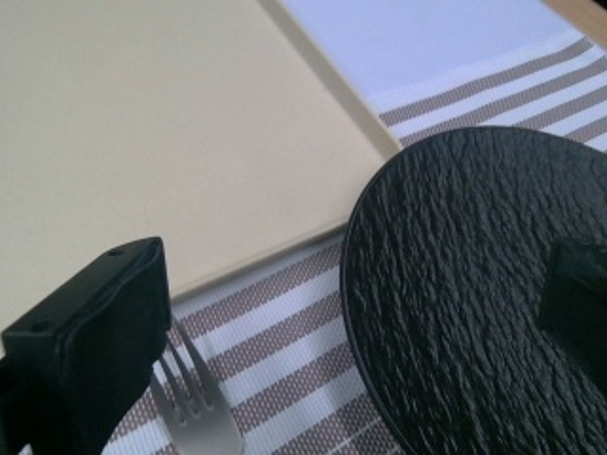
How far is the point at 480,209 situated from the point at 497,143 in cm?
4.5

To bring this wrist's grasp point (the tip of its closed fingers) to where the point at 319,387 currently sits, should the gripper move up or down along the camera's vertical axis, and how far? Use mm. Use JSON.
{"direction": "down", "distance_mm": 60}

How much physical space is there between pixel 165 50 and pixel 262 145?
10.5 cm

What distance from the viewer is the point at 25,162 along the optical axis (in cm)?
22.1

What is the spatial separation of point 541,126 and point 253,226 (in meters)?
0.209

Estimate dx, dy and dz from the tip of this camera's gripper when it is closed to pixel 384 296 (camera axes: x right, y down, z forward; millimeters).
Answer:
(24, 22, 71)

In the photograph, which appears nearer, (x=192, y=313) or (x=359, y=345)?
(x=359, y=345)

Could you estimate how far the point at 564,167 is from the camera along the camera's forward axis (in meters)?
0.232

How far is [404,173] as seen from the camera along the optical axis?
0.712 ft

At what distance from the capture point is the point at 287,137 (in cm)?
24.8

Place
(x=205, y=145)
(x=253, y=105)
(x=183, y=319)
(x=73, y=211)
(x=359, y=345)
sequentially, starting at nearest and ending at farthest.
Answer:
(x=359, y=345) < (x=183, y=319) < (x=73, y=211) < (x=205, y=145) < (x=253, y=105)

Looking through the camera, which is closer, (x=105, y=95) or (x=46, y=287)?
(x=46, y=287)

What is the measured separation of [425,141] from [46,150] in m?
0.207

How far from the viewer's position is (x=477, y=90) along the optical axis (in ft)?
0.945

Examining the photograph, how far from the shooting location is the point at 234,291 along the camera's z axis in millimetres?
197

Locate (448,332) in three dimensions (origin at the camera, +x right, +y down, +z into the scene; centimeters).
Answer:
(6.5, 4.7, 18.3)

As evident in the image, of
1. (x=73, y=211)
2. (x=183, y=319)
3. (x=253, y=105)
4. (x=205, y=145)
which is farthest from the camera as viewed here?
(x=253, y=105)

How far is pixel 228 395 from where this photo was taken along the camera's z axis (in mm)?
172

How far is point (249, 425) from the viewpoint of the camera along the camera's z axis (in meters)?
0.166

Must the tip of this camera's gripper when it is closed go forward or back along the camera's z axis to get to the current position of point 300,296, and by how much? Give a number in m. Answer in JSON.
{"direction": "forward", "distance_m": 0.086}

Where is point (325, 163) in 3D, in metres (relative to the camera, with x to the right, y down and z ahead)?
(0.013, -0.037, 0.240)

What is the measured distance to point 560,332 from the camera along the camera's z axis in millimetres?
85

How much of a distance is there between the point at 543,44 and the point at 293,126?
0.230 metres

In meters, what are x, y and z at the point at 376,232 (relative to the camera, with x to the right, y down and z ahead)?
(0.035, 0.002, 0.197)

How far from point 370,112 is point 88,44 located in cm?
19.1

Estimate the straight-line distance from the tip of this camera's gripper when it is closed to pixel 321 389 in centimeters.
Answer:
8.9

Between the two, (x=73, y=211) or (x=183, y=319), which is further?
(x=73, y=211)
